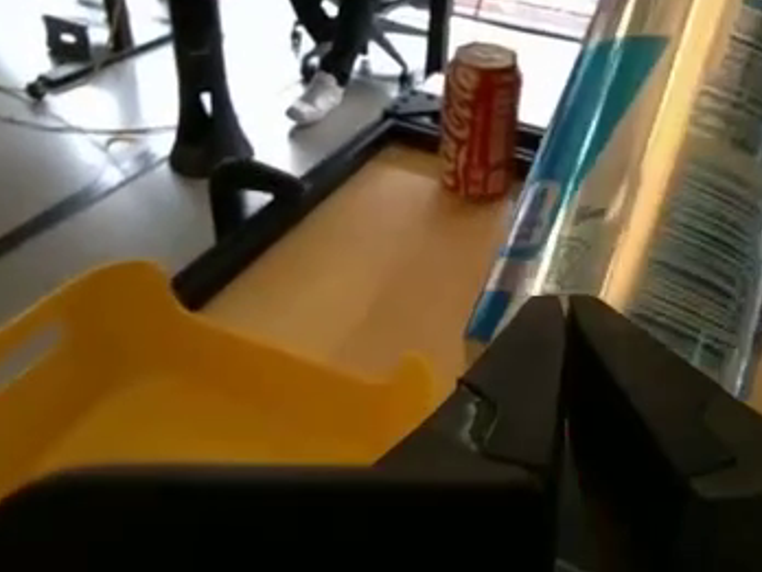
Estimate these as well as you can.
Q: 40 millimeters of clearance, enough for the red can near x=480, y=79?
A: No
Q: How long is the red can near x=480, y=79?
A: 131 millimeters
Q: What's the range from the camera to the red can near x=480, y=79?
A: 565 millimeters
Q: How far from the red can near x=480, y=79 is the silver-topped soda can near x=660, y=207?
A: 460 millimeters
